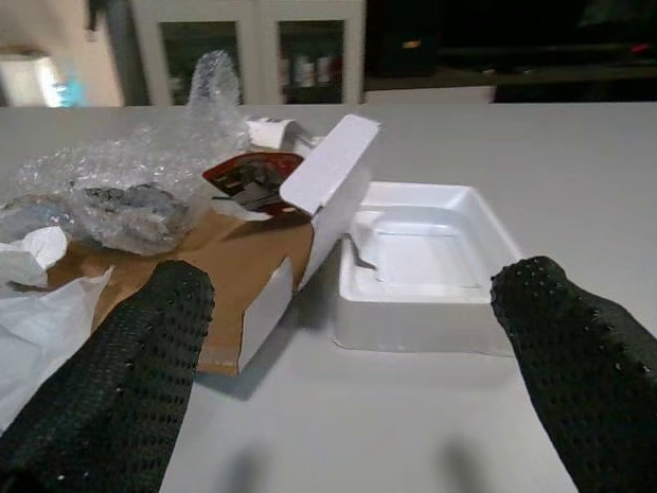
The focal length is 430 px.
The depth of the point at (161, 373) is 7 cm.
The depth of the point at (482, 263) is 26 cm.
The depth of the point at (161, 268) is 9 cm.
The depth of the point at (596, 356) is 7 cm.
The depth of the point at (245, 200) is 31 cm.
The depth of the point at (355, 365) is 21 cm.
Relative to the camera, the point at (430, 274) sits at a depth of 27 cm.
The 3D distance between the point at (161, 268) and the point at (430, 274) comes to 21 cm.
